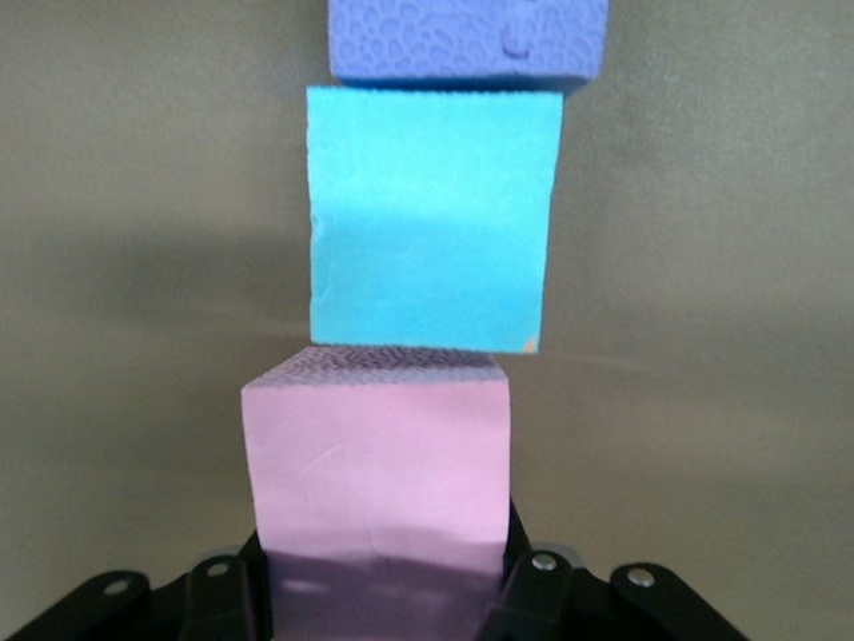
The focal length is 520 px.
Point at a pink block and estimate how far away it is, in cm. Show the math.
Position in the image: (378, 448)
Endpoints: (254, 494), (509, 494)
Size in pixels = 509 - 254 = 255 px
True size ~ 5.4 cm
Depth = focal length * true size / size in pixels = 520 * 5.4 / 255 = 11.0 cm
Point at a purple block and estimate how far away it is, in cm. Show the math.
Position in the image: (387, 43)
Endpoints: (330, 46), (603, 46)
Size in pixels = 603 - 330 = 273 px
True size ~ 5.6 cm
Depth = focal length * true size / size in pixels = 520 * 5.6 / 273 = 10.7 cm
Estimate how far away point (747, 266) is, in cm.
17.6
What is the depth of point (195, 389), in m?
0.202
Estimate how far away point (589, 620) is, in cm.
10.2
